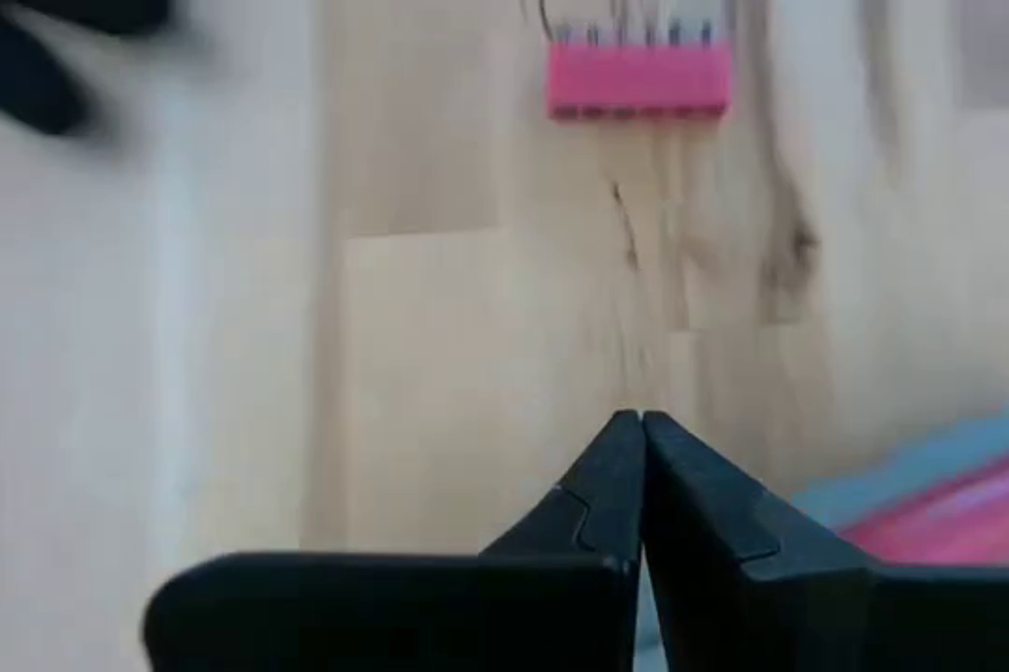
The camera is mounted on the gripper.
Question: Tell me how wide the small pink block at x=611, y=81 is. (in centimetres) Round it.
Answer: about 2 cm

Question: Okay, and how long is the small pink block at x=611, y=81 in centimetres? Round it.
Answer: about 5 cm

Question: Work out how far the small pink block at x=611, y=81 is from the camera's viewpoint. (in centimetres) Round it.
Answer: about 16 cm

